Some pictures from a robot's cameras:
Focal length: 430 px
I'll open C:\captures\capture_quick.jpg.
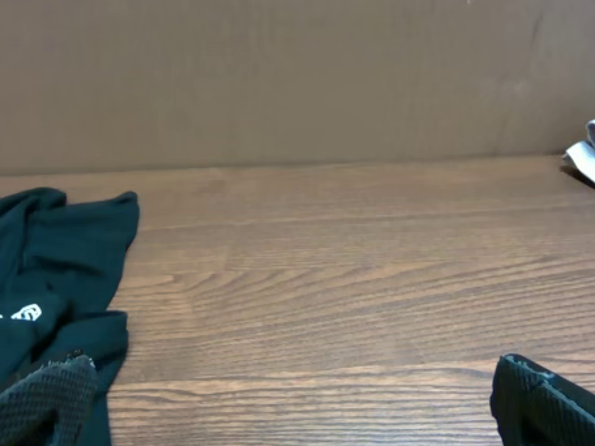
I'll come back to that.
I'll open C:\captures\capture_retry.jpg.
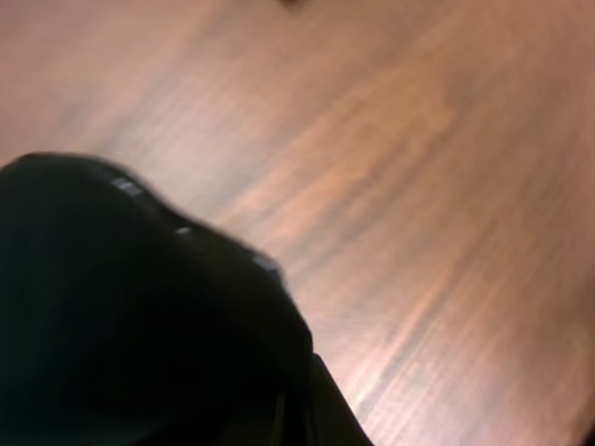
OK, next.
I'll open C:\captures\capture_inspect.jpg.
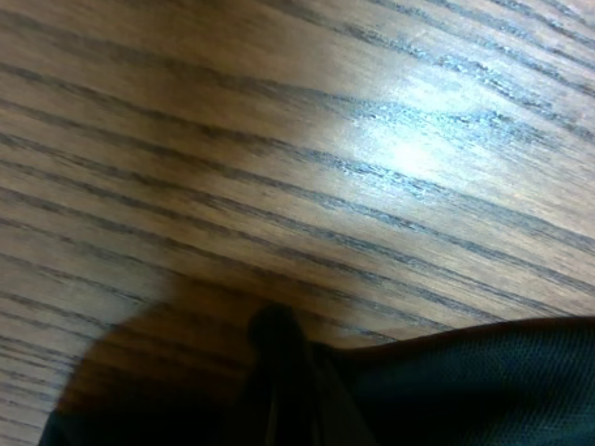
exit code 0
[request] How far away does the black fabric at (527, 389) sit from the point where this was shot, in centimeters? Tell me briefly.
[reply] Somewhere near 10.0 cm.
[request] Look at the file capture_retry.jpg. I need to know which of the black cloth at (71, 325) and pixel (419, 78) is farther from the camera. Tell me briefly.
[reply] Looks like pixel (419, 78).
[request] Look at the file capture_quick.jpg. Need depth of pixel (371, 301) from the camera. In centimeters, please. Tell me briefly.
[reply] Maybe 36.4 cm.
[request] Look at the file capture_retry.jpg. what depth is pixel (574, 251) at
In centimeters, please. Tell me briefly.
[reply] 38.6 cm or so.
